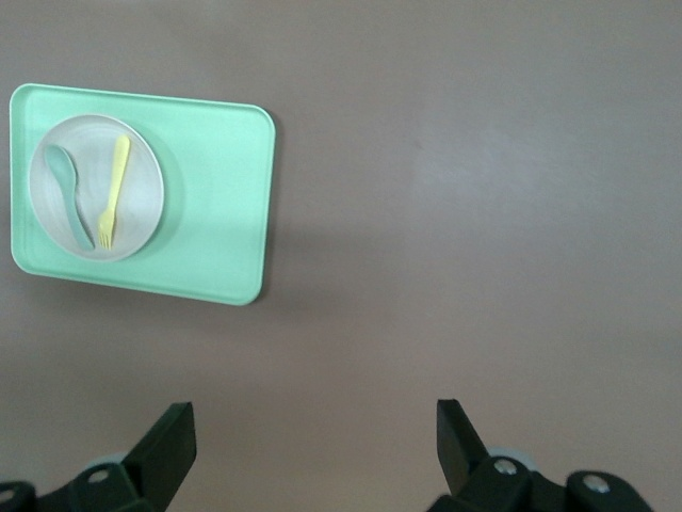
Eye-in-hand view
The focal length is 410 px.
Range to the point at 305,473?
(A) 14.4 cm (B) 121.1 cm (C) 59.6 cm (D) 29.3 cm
(C) 59.6 cm
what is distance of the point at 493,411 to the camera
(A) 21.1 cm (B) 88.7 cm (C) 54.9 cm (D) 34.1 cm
(C) 54.9 cm
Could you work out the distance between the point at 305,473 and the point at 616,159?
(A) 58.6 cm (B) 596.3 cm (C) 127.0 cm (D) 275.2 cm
(A) 58.6 cm
